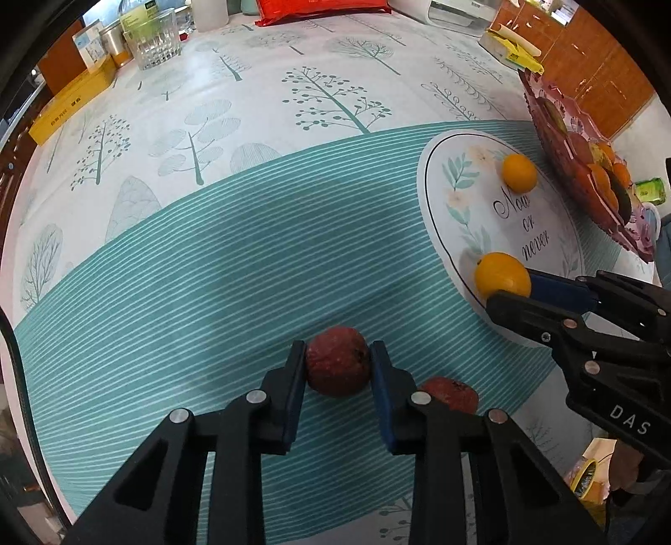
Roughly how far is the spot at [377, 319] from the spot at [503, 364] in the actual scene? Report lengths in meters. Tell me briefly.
Best guess: 0.093 m.
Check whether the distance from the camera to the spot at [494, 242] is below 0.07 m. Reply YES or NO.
NO
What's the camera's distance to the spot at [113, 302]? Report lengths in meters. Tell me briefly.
Somewhere near 0.122 m.
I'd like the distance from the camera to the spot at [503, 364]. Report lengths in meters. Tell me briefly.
Roughly 0.135 m from the viewpoint.
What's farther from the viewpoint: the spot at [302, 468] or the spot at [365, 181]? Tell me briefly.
I think the spot at [365, 181].
